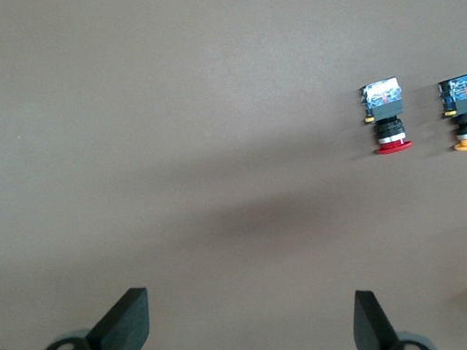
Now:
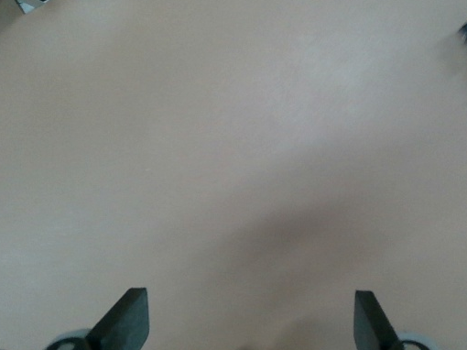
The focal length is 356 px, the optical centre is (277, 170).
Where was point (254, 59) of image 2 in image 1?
[158, 55]
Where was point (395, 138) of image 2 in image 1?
[275, 173]
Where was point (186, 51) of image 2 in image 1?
[89, 25]
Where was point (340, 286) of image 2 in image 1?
[190, 295]
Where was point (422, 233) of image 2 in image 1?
[278, 265]
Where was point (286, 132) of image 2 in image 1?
[172, 137]
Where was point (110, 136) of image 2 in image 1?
out of view
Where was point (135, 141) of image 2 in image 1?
[12, 101]
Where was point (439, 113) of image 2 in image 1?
[321, 161]
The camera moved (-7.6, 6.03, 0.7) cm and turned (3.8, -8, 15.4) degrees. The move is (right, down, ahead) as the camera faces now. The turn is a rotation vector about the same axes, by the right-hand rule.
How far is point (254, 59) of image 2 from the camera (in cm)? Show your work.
In image 1: (158, 55)
Lens distortion: small
Without the rotation = (158, 55) rotated by (-3.8, 8, -15.4) degrees = (191, 111)
Disparity in x = 191 - 254 = -63 px
Pixels from centre = 191 - 277 = -86 px
Depth = (focal length * move right - pixels from centre * move ahead) / disparity = (356 * (-7.6) - (-86) * 0.7) / (-63) = (-2705.6 - (-60.2)) / (-63) = -2645.4 / (-63) = 42.0 cm
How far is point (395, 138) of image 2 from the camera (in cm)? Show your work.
In image 1: (275, 173)
Lens distortion: small
Without the rotation = (275, 173) rotated by (-3.8, 8, -15.4) degrees = (329, 190)
Disparity in x = 329 - 395 = -66 px
Pixels from centre = 329 - 277 = 52 px
Depth = (focal length * move right - pixels from centre * move ahead) / disparity = (356 * (-7.6) - 52 * 0.7) / (-66) = (-2705.6 - 36.4) / (-66) = -2742 / (-66) = 41.5 cm
